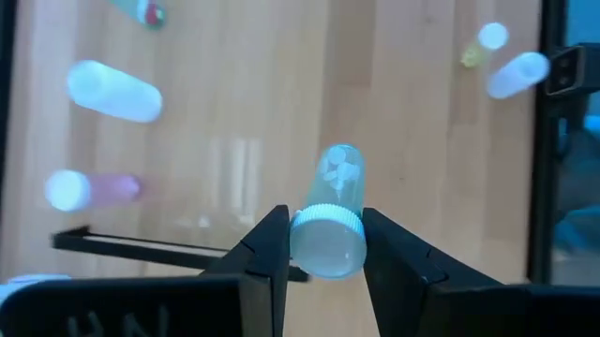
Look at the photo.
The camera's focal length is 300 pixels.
Q1. Is the white bottle at (x=107, y=90) too wide to fit in a gripper that opens to 4.9 centimeters?
A1. no

Q2. Is the white cap at (x=67, y=183) too wide for a 6.1 centimeters grip?
A2. no

Q3. Where the white bottle at (x=107, y=90) currently is, that's where the white cap at (x=67, y=183) should go; what's the move in the camera's left/right, up/down and forward/back directions? In cm, please. No need to be exact.
A3. 3 centimeters to the right, 6 centimeters up, 0 centimeters forward

